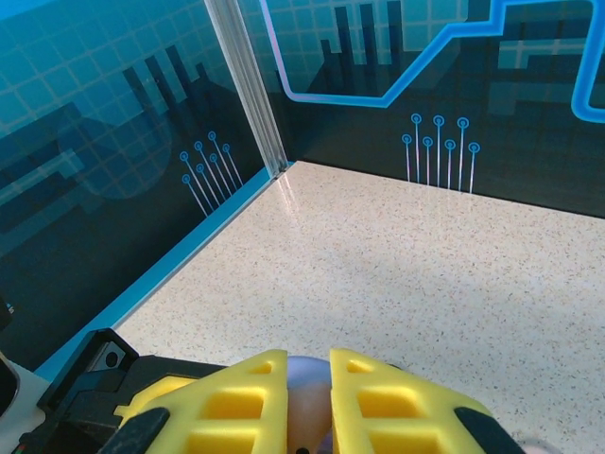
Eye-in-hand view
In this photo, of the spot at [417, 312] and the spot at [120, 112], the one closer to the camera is the spot at [417, 312].
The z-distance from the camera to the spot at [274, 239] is 26 in.
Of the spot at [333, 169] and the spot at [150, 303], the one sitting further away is the spot at [333, 169].
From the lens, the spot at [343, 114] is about 27 in away.
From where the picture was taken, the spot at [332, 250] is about 24 in away.
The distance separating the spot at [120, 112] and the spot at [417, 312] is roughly 21 in.
